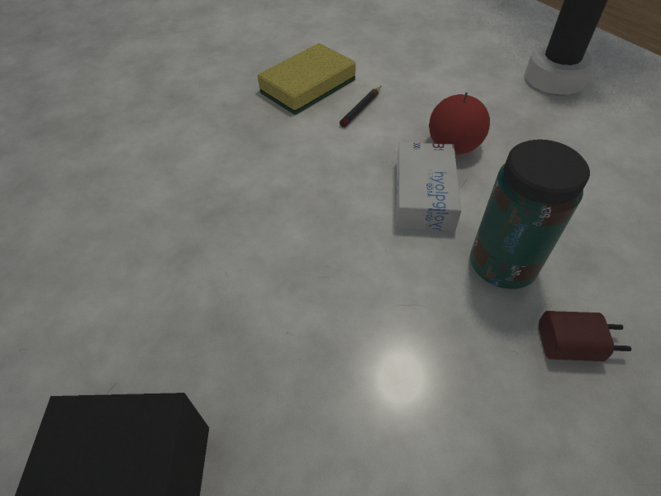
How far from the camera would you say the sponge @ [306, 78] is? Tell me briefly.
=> Close to 23.1in.
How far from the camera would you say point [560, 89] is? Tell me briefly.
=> Close to 23.2in.
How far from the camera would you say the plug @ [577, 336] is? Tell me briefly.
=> Close to 14.2in.
